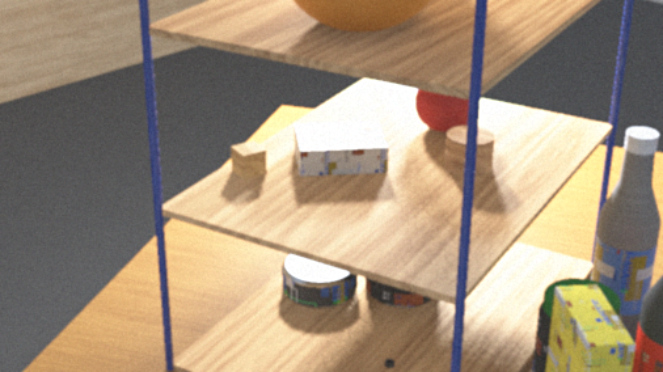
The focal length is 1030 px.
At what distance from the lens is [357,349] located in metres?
1.07

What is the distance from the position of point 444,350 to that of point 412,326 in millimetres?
52

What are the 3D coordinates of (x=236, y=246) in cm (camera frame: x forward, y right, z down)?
(127.5, -11.7, 7.5)

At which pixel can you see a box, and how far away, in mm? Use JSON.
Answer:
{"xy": [341, 148], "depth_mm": 1024}

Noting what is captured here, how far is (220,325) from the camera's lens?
1108 millimetres

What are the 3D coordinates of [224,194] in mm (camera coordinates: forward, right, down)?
(994, -103, 8)

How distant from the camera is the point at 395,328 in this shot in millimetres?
1107

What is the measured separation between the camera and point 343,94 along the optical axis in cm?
123.3

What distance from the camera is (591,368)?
2.635 feet

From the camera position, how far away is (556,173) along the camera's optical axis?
1041 millimetres

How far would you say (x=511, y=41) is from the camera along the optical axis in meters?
0.86

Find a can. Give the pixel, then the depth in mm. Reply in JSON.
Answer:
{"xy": [316, 283], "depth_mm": 1123}

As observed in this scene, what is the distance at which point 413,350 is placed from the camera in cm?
107.1
